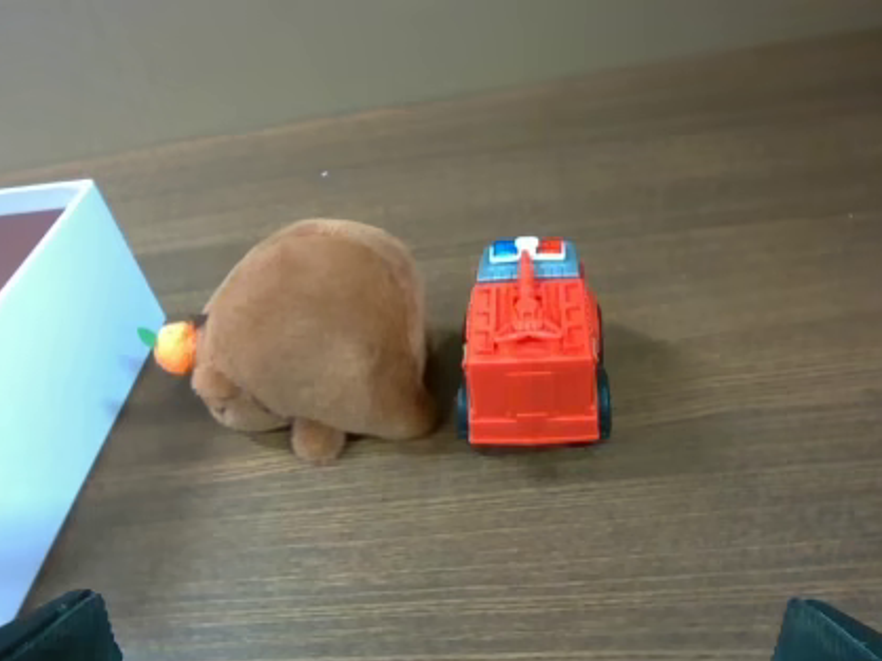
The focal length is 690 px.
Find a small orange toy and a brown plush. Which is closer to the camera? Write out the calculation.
Small orange toy: at (176, 341), depth ≈ 31.1 cm
Brown plush: at (311, 345), depth ≈ 26.9 cm
Depths: 26.9 < 31.1
Answer: brown plush
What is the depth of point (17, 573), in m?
0.271
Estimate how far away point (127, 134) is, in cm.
58.8
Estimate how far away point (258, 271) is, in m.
0.280
